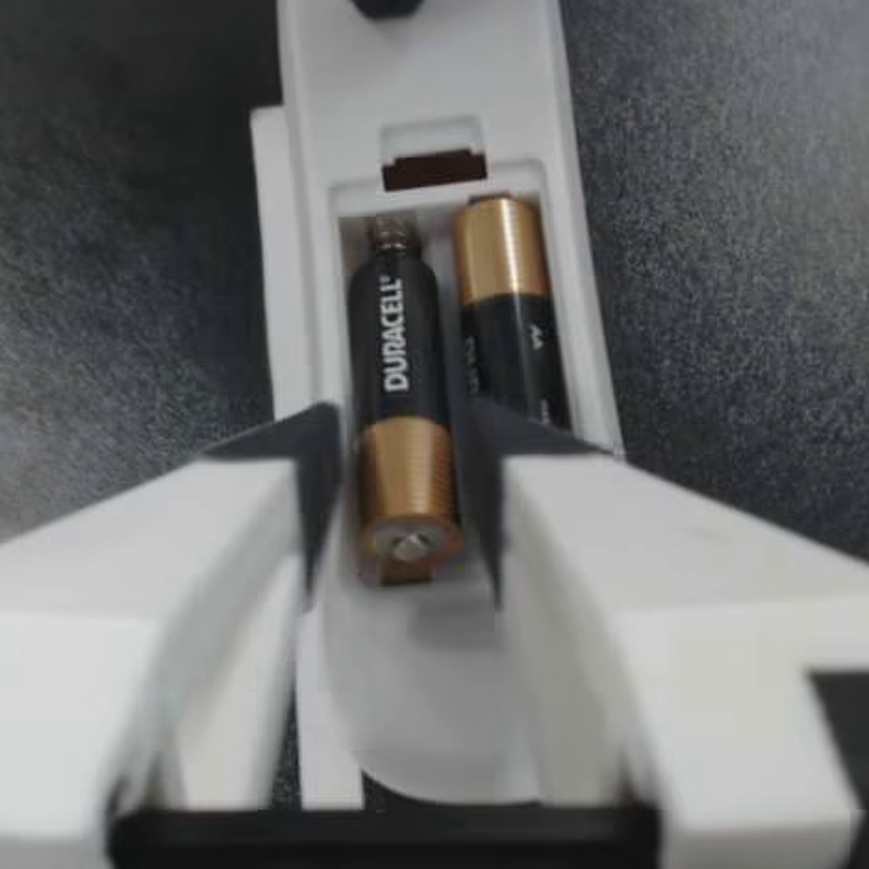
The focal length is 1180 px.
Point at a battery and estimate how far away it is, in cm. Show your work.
Pixel: (510, 327)
Edges: (463, 323), (552, 309)
Span in the image = √((552 − 463)² + (323 − 309)²) = 90 px
Physical span ≈ 1.3 cm
Distance from the camera = focal length × physical span ÷ span in the image = 1180 × 1.3 ÷ 90 = 17.0 cm
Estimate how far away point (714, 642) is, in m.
0.064
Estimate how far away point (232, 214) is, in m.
0.206
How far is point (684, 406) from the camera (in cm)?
18.8
